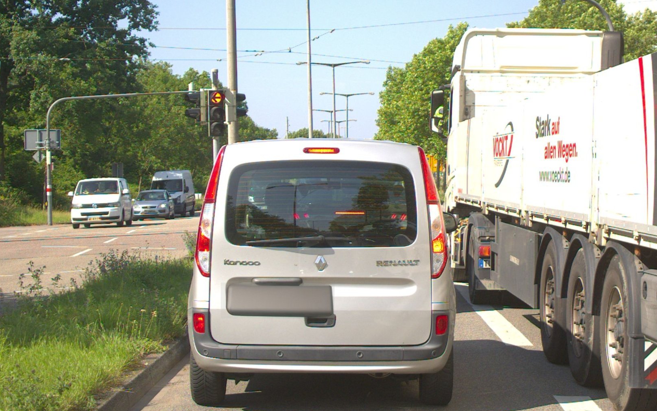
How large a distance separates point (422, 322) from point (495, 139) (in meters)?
7.36

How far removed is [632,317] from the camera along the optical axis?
28.9ft

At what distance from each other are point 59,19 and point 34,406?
69986 millimetres

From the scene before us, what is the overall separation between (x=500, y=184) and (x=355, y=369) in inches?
281

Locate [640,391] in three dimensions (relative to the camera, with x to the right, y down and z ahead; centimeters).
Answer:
(192, 114, 855)

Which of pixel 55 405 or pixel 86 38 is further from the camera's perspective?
pixel 86 38

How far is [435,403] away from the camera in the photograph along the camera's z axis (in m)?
9.10

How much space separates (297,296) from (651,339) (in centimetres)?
221

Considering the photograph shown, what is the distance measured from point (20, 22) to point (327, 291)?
6942cm

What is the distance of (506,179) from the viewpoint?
14.9 m

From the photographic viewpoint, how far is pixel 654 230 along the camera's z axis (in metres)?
7.83

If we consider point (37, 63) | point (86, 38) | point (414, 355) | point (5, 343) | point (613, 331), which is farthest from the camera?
point (86, 38)

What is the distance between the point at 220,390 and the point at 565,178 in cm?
356

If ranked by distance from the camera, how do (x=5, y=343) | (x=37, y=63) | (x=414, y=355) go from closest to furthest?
(x=414, y=355) < (x=5, y=343) < (x=37, y=63)

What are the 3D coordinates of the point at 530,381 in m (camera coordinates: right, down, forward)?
(1.54, 1.33, 10.58)

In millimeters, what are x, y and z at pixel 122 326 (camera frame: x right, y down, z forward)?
(-1754, 1024, 11860)

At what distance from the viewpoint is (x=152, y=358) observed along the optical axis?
10.6m

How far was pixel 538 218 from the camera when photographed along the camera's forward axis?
12472 mm

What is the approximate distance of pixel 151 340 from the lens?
1092 centimetres

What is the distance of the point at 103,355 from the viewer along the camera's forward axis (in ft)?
32.8

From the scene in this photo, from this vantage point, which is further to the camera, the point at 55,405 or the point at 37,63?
the point at 37,63

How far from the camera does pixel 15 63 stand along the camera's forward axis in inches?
3044
